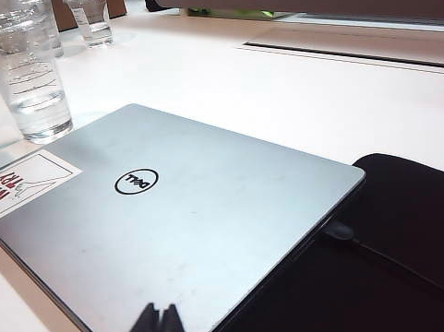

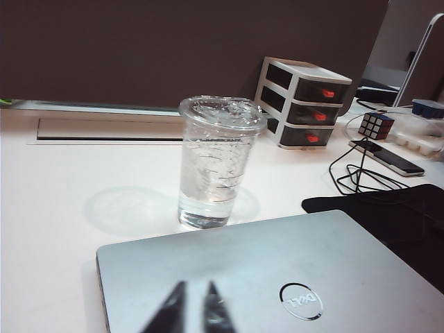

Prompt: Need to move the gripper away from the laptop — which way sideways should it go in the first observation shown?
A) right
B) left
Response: A

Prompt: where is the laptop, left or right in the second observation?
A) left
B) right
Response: B

